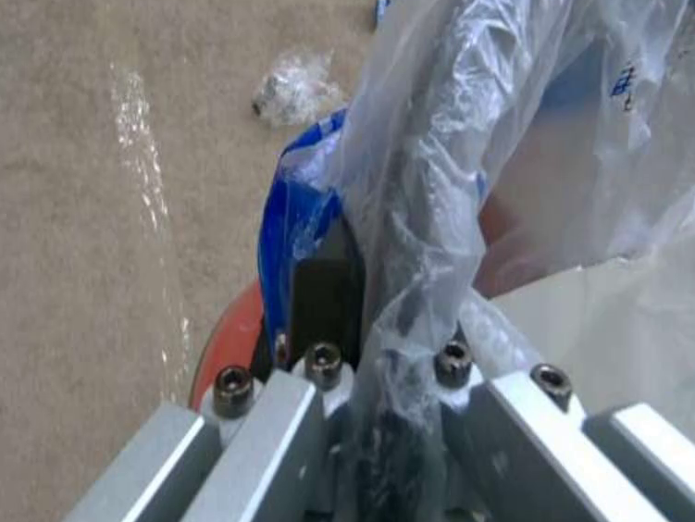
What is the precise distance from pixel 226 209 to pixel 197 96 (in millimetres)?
126

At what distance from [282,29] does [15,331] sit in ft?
1.547

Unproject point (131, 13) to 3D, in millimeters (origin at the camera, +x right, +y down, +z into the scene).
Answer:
(-282, -243, 569)

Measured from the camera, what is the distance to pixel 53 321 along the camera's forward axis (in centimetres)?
42.5

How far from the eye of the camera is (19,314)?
16.25 inches

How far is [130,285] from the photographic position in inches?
18.52

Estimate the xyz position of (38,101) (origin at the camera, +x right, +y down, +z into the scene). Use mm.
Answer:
(-345, -134, 480)

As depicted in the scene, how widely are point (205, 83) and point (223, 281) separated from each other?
212 mm

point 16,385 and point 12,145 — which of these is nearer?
point 16,385

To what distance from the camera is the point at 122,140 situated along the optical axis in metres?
0.513

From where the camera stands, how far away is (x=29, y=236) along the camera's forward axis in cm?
43.6

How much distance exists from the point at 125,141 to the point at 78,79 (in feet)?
0.258

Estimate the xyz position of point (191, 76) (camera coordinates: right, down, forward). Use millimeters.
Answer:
(-206, -183, 583)

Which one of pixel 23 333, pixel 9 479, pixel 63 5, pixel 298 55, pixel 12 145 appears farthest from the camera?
pixel 298 55

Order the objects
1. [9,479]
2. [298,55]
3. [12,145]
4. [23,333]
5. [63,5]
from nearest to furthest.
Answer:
[9,479] → [23,333] → [12,145] → [63,5] → [298,55]

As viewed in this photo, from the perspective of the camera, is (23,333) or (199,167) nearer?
(23,333)

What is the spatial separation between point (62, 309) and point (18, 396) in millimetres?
70

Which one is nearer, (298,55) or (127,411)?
(127,411)

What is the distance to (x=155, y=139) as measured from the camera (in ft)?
1.748

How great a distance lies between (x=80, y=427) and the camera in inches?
16.16

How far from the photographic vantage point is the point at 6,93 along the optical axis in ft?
1.529

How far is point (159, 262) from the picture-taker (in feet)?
1.617

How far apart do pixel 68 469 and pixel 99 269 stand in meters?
0.149
